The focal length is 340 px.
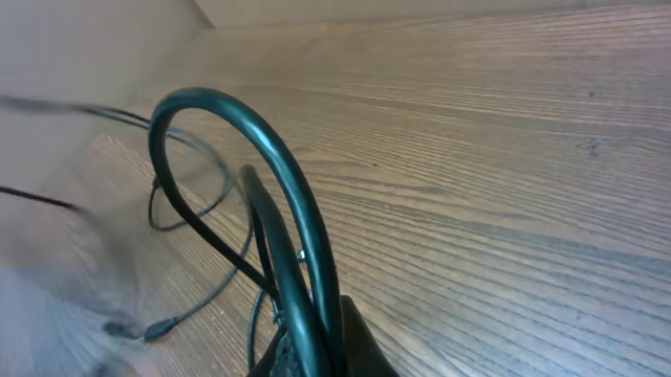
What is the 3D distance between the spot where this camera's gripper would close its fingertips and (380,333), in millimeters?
184

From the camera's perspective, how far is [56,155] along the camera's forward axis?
776mm

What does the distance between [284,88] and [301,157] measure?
17.0 centimetres

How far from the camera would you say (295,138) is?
0.45m

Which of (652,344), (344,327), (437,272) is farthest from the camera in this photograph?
(437,272)

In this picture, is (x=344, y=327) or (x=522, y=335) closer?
(x=344, y=327)

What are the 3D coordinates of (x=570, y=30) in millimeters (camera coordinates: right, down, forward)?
(242, -159, 343)

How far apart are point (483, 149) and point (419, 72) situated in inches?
5.88

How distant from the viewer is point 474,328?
232 millimetres

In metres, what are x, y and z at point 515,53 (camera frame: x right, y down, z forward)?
(0.194, -0.142, 0.360)

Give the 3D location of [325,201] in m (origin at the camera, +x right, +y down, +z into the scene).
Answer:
(-0.008, 0.016, 0.359)

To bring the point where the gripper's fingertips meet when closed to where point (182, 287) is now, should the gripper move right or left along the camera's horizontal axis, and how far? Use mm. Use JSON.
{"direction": "left", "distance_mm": 168}

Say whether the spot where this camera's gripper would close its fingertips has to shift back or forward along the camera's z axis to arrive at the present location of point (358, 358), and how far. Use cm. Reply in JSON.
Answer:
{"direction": "back", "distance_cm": 3.5}

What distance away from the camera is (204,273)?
37.8cm

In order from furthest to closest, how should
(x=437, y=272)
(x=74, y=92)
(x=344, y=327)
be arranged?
(x=74, y=92)
(x=437, y=272)
(x=344, y=327)

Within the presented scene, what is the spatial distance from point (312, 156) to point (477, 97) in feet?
0.63

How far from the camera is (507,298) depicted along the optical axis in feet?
0.76

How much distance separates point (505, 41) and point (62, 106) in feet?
2.93

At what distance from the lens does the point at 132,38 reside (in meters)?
0.82

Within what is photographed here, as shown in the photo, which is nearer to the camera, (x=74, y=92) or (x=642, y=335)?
(x=642, y=335)

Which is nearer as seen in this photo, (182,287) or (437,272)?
(437,272)

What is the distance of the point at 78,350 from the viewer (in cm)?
40.0

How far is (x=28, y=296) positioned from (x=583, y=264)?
2.345ft

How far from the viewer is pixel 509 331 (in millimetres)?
222

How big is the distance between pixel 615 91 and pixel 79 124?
980 mm

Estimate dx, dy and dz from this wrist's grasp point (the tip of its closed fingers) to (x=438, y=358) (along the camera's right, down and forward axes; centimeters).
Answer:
(7.2, 8.2, 13.6)

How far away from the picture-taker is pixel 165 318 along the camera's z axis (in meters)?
0.36
